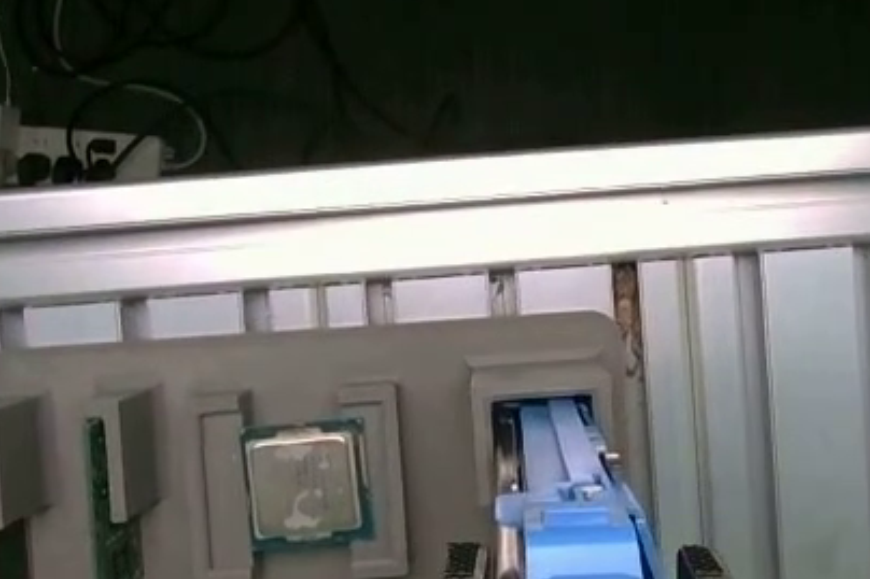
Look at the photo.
Can you tell whether the processor near (306, 481) is broader than 9 cm?
no
hey which is further back, the grey parts tray near (50, 390) or the disk near (565, 465)
the grey parts tray
